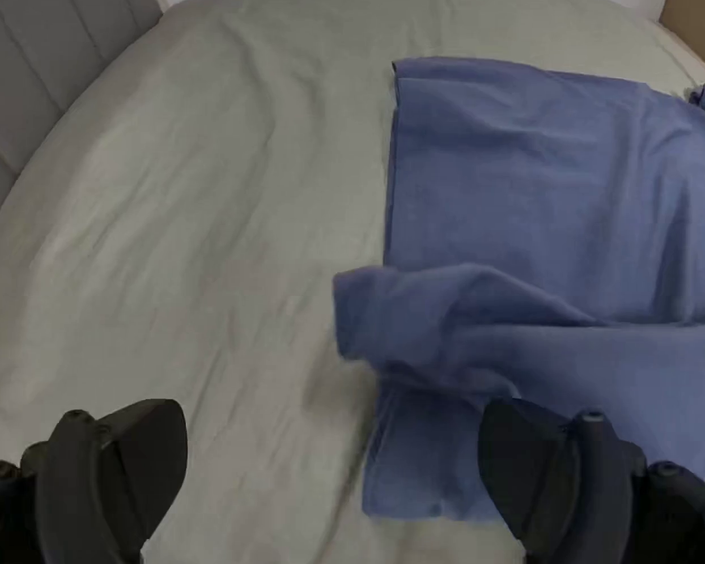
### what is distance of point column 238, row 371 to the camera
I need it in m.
0.153 meters

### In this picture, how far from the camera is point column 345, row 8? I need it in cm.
34.4 centimeters

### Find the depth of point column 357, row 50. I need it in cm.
27.5 centimeters

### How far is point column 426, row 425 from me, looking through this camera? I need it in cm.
12.9 centimeters

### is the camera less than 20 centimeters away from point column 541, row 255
Yep

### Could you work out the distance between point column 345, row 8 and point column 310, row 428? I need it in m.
0.496 meters

